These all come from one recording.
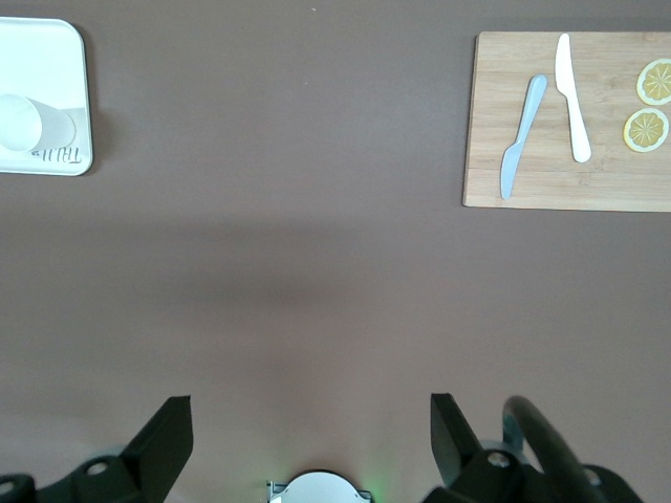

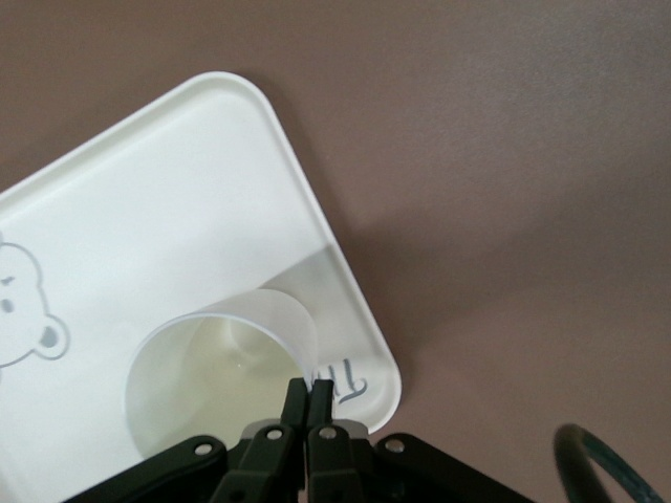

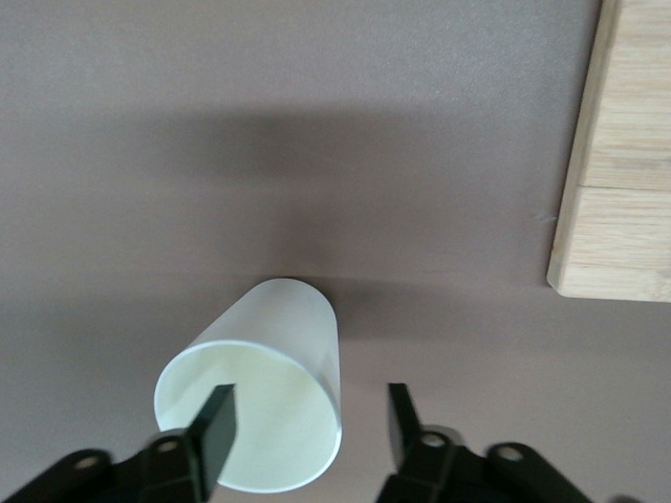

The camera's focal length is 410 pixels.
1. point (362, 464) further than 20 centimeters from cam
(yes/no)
yes
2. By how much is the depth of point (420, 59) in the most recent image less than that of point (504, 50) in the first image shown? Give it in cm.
37.3 centimeters
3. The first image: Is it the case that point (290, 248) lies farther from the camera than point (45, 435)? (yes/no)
no
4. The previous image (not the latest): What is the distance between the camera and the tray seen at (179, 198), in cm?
about 23.3 centimeters
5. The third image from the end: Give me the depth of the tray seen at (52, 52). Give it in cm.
about 59.0 centimeters
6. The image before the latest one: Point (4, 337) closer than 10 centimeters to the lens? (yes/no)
no
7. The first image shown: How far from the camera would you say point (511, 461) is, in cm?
about 10.2 centimeters
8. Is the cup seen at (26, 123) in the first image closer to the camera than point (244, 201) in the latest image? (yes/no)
no
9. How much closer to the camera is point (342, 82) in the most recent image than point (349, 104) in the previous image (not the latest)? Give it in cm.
3.2 centimeters
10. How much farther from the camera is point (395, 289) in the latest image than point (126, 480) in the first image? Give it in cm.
11.9 centimeters
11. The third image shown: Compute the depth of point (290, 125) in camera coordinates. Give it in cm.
about 19.3 centimeters
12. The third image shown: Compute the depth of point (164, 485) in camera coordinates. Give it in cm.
about 8.9 centimeters
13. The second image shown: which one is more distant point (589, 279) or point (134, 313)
point (134, 313)
